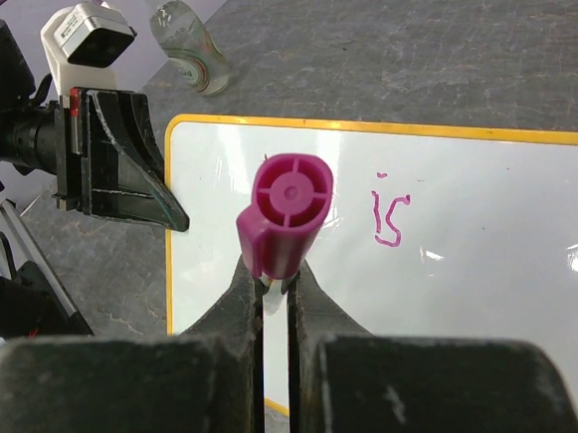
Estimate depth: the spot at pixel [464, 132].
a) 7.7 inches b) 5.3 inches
a)
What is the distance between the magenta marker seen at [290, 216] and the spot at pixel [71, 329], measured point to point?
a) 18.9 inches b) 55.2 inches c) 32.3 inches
a)
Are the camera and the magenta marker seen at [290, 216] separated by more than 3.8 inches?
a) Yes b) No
b)
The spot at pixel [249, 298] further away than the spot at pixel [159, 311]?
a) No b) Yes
a)
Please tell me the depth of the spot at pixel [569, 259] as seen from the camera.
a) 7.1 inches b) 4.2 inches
a)
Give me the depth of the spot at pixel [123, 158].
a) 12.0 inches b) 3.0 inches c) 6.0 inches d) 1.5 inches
a)
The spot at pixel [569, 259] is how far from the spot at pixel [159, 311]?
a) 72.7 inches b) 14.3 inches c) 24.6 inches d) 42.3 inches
b)
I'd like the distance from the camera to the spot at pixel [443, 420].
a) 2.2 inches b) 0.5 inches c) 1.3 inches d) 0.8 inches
c)
